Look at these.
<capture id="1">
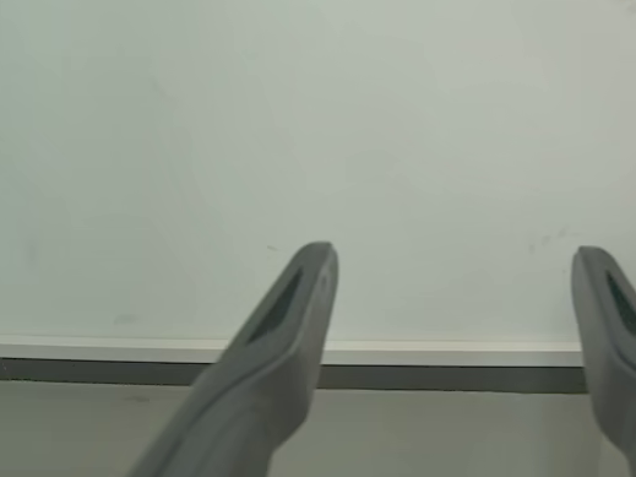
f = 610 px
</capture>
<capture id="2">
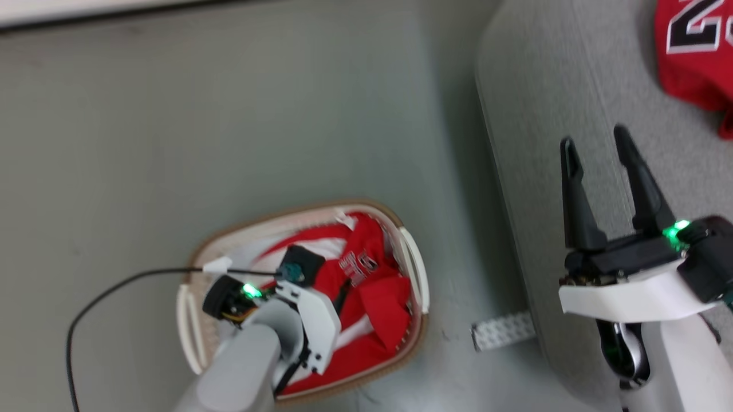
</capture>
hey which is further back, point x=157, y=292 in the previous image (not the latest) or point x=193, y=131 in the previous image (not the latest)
point x=157, y=292 in the previous image (not the latest)
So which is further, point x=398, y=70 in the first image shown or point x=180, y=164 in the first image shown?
point x=180, y=164 in the first image shown
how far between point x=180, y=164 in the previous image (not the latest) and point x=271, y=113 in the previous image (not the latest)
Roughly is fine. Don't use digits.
twelve centimetres
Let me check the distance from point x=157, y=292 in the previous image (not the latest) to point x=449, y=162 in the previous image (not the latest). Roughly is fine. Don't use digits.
thirty-eight centimetres
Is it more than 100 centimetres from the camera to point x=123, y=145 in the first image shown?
no
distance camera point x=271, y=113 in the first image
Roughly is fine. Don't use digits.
fifty-eight centimetres
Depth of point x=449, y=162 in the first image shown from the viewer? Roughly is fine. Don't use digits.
fifty-six centimetres
